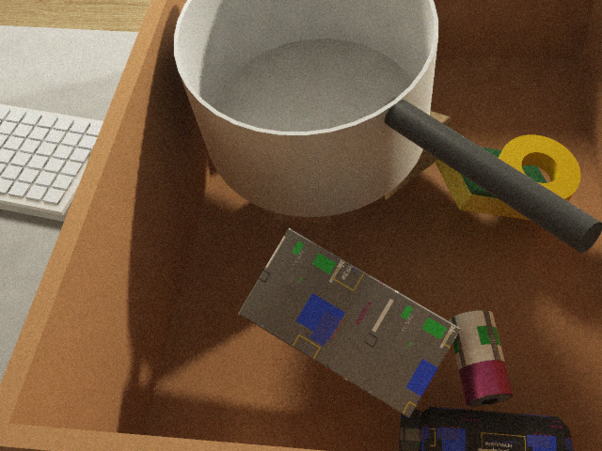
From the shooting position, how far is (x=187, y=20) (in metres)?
0.65

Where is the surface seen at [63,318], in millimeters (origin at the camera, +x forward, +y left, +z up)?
(480, 138, -54)

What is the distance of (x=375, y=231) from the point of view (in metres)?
0.77

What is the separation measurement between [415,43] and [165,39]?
20.6 centimetres

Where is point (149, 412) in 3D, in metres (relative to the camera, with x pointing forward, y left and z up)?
(0.659, 0.121, -0.150)

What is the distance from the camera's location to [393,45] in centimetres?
72.8

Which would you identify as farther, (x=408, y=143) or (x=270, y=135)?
(x=408, y=143)

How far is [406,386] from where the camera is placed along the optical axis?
0.55 meters

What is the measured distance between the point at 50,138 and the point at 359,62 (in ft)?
1.09

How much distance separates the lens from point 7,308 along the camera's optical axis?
0.74 meters

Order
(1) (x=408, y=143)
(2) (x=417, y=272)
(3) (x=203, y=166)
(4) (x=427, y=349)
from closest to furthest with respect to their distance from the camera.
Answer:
1. (4) (x=427, y=349)
2. (1) (x=408, y=143)
3. (2) (x=417, y=272)
4. (3) (x=203, y=166)

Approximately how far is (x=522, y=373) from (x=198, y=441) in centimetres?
34.2

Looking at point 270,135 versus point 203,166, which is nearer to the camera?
point 270,135

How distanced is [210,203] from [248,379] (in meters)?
0.20

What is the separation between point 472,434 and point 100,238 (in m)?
0.28

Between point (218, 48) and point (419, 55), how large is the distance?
17.3cm

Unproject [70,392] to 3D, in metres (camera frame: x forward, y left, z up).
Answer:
(0.496, 0.139, -0.100)

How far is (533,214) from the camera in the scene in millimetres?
504

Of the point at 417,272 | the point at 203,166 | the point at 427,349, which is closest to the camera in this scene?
the point at 427,349

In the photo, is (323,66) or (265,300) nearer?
(265,300)

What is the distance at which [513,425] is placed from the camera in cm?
57.0

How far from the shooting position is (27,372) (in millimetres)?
437

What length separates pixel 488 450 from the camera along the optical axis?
55.9cm
